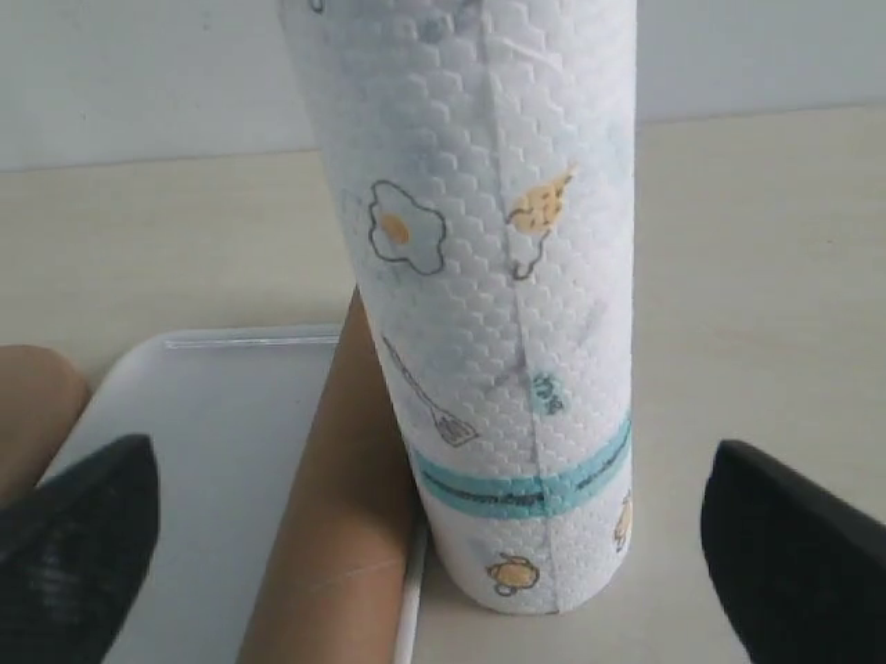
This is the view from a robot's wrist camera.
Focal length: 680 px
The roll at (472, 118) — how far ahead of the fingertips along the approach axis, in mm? The along-axis distance from the fingertips to the roll at (472, 118) works out to 42 mm.
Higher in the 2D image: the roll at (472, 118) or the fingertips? The roll at (472, 118) is higher in the 2D image.
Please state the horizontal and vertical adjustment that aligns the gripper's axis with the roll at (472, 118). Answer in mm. The in-plane displacement from the gripper axis to the roll at (472, 118) amounts to 8 mm to the right and 59 mm up.
